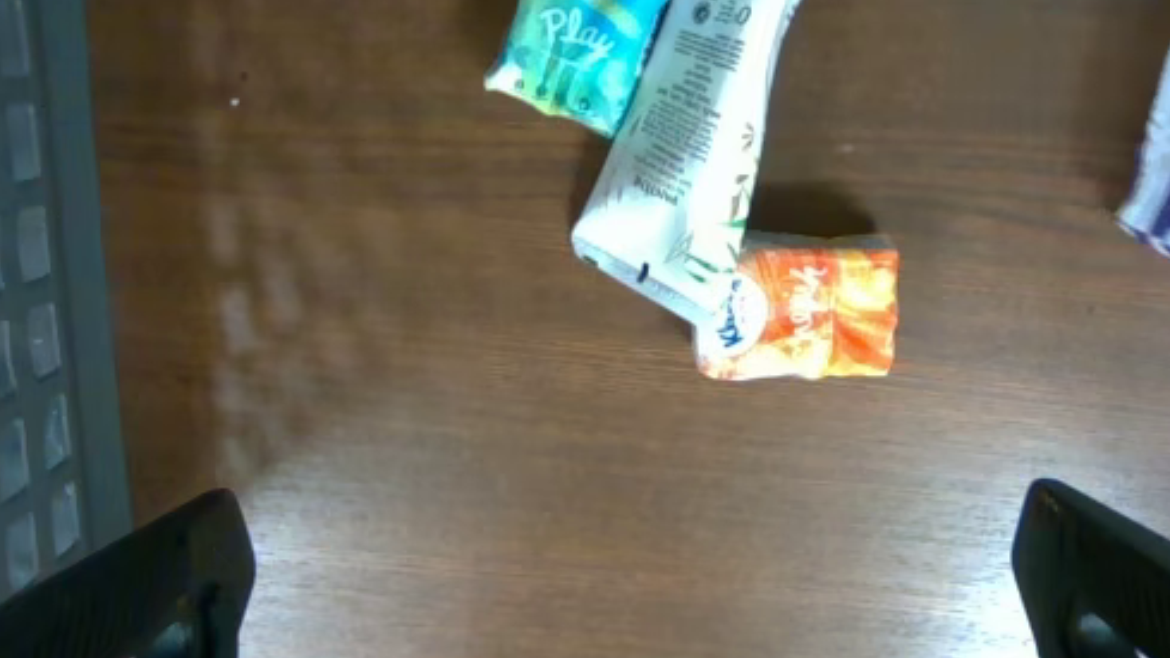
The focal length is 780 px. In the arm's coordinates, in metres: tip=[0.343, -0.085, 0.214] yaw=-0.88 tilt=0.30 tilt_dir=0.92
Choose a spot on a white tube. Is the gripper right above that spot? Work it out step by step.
White tube: at (666, 214)
Spot straight below the gripper: (673, 266)
Gap right in the picture: about -0.003 m
Gap up in the picture: about 0.018 m
Picture right, in the arm's axes = (cos(yaw), sin(yaw)) = (cos(-0.88), sin(-0.88)) = (0.637, -0.771)
Picture up, in the arm's axes = (-sin(yaw), cos(yaw)) = (0.771, 0.637)
Move = gap right * picture right + gap up * picture up = -0.003 * (0.637, -0.771) + 0.018 * (0.771, 0.637) = (0.012, 0.014) m
Target = tip + move = (0.343, -0.085) + (0.012, 0.014) = (0.355, -0.071) m
Length of the move = sqrt(0.012^2 + 0.014^2) = 0.018 m
Lined up (within 0.02 m)? 0.018 < 0.02, so yes
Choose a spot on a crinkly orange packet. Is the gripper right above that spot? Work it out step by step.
Crinkly orange packet: at (805, 324)
Spot straight below the gripper: (673, 266)
Gap right in the picture: about 0.049 m
Gap up in the picture: about -0.024 m
Picture right, in the arm's axes = (cos(yaw), sin(yaw)) = (cos(-0.88), sin(-0.88)) = (0.637, -0.771)
Picture up, in the arm's axes = (-sin(yaw), cos(yaw)) = (0.771, 0.637)
Move = gap right * picture right + gap up * picture up = 0.049 * (0.637, -0.771) + (-0.024) * (0.771, 0.637) = (0.013, -0.053) m
Target = tip + move = (0.343, -0.085) + (0.013, -0.053) = (0.356, -0.138) m
Length of the move = sqrt(0.013^2 + (-0.053)^2) = 0.055 m
Lined up (within 0.02 m)? 0.055 >= 0.02, so no
